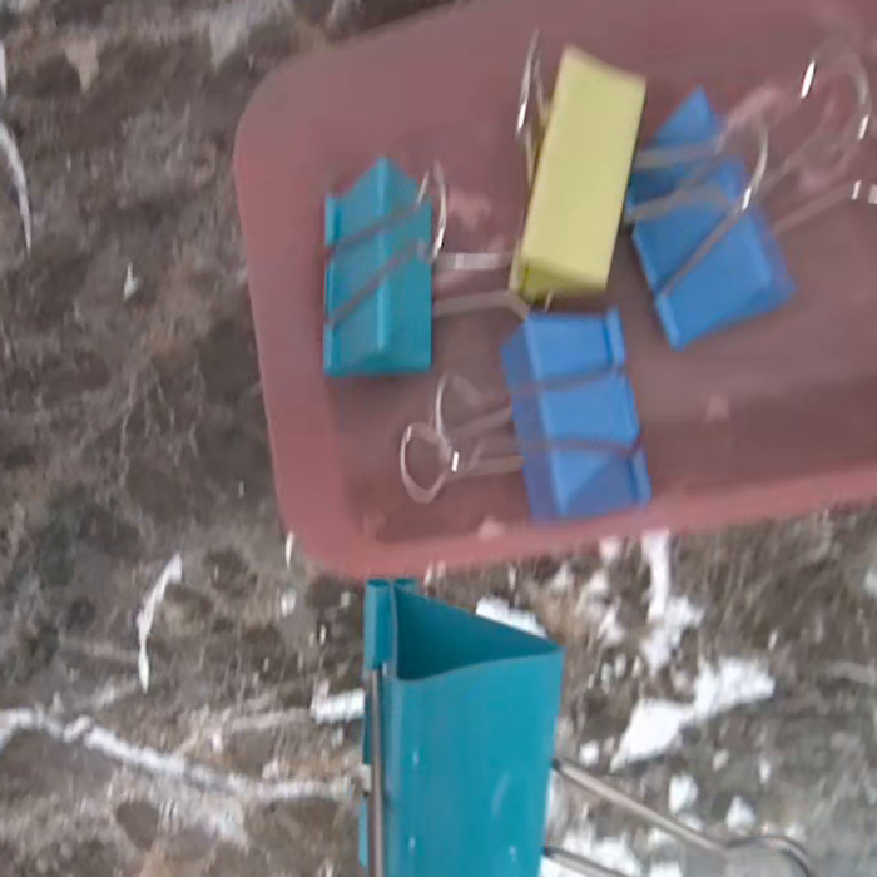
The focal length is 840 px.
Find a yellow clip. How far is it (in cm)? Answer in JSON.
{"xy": [595, 103], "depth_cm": 21.7}
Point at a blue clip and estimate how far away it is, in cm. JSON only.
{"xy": [712, 259], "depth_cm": 22.1}
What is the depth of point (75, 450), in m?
0.289
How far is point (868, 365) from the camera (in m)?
0.226
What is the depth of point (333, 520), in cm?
24.5
